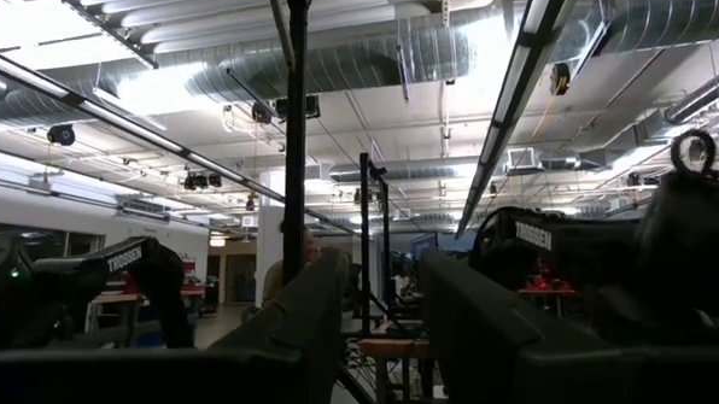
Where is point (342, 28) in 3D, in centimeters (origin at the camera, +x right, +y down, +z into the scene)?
(-11.5, -112.8, 249.8)

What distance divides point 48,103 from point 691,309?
404.3 cm

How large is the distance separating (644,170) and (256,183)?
5.196m

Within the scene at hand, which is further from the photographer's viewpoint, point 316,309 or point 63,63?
point 63,63

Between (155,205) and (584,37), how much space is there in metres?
5.696

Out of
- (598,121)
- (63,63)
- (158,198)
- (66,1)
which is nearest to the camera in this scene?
(66,1)

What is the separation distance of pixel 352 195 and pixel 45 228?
4.271 m

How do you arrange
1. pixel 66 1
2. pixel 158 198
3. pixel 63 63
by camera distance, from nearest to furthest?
pixel 66 1 < pixel 63 63 < pixel 158 198

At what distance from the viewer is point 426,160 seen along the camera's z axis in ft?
17.006

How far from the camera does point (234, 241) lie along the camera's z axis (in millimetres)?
5789

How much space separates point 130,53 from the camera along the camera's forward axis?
2.607 m

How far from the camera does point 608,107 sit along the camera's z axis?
13.146ft

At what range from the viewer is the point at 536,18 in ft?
6.217

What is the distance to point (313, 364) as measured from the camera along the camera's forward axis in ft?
0.204

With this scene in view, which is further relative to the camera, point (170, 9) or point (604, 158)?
point (604, 158)

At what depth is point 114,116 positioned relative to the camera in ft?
10.414

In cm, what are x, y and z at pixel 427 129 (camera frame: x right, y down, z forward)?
(77.8, -83.1, 446.9)

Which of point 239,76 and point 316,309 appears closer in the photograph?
point 316,309

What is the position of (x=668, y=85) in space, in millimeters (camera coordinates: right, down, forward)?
(2863, -1083, 3608)

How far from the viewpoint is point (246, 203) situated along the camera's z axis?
5804 mm

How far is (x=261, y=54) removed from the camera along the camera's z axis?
2.573 m

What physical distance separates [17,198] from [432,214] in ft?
18.356

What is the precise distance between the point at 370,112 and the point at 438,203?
6.724 feet
